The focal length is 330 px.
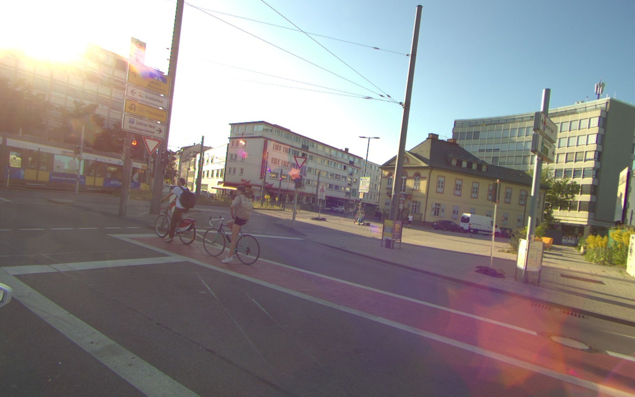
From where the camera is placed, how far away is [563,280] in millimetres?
11359

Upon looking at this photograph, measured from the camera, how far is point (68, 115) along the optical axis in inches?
1615

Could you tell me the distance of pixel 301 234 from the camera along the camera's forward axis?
17.1 metres

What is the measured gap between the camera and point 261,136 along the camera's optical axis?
214ft

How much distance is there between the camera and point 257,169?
65379 mm

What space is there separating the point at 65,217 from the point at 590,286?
17777 millimetres

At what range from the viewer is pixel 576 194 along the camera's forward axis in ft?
216

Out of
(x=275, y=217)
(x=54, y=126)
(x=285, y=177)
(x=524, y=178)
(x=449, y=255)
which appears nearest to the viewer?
(x=449, y=255)

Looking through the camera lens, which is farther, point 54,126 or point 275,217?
point 54,126

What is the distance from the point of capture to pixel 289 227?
2089cm

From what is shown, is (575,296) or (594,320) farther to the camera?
(575,296)

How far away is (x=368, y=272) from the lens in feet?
29.1

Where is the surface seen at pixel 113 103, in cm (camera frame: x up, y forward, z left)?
(1544, 5014, 3153)

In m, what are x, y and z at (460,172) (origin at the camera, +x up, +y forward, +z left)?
(5.34, 51.86, -22.51)

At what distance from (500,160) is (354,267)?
8358cm

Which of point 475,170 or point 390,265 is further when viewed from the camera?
point 475,170

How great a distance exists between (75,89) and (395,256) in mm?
53474

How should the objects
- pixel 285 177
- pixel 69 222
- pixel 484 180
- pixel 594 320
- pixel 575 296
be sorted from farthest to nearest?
1. pixel 285 177
2. pixel 484 180
3. pixel 69 222
4. pixel 575 296
5. pixel 594 320

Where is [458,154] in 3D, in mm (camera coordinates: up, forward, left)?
(8821, 56615, -24181)

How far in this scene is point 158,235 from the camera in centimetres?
956

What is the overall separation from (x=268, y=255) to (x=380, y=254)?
501 cm

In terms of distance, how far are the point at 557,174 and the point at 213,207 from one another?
73322 millimetres

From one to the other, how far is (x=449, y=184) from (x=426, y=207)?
5570mm
